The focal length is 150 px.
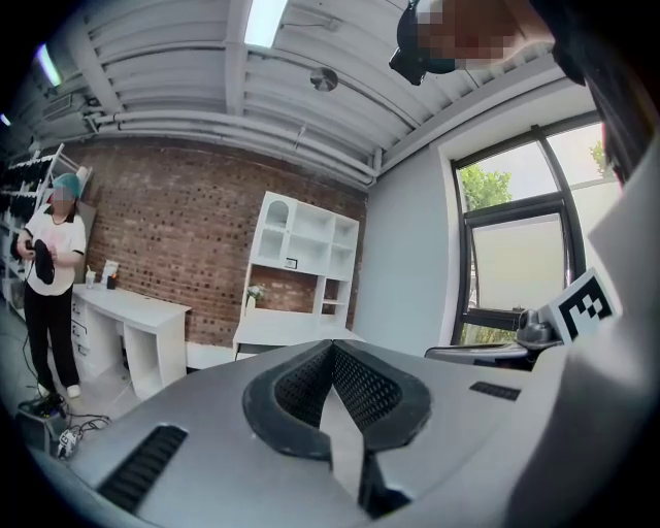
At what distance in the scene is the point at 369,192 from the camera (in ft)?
6.788

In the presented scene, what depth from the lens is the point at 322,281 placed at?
1.518m

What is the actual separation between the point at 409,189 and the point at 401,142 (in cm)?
56.4

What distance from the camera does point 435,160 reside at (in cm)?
117.7

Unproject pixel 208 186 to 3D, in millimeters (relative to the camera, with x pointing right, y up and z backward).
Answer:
(-1251, 781, -1248)

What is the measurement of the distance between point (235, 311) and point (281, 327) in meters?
0.528

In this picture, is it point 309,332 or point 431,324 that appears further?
point 309,332

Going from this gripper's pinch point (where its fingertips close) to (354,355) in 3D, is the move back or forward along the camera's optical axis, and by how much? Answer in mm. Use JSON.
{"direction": "back", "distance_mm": 25}

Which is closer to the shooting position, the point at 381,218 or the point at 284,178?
the point at 284,178

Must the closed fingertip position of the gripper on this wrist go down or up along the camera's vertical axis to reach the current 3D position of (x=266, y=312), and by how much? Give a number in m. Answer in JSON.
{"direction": "down", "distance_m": 0.436}

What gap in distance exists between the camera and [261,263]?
119.6 centimetres

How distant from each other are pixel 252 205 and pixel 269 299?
38.65 inches

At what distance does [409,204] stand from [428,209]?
241 mm

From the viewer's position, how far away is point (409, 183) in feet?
4.775

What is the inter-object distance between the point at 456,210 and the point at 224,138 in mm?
2374

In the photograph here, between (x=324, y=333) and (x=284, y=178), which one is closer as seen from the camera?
(x=324, y=333)

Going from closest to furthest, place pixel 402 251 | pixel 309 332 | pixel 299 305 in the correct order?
pixel 309 332 → pixel 402 251 → pixel 299 305

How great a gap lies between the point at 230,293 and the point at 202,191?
1.073 metres

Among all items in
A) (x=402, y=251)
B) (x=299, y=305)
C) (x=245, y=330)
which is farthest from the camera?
(x=299, y=305)

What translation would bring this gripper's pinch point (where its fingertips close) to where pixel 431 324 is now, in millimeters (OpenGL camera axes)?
(772, -431, -943)

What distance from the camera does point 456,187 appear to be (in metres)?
1.169

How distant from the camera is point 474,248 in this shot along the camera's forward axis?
3.489 feet

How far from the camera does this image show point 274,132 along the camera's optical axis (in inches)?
45.49

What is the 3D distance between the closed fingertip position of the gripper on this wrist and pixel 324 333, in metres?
1.301

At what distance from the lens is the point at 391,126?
1.293m

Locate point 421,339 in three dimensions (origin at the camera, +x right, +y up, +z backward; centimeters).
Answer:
(73.0, -63.2, -109.5)

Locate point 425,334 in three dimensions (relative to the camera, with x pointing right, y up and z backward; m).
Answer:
(0.751, -0.580, -1.078)
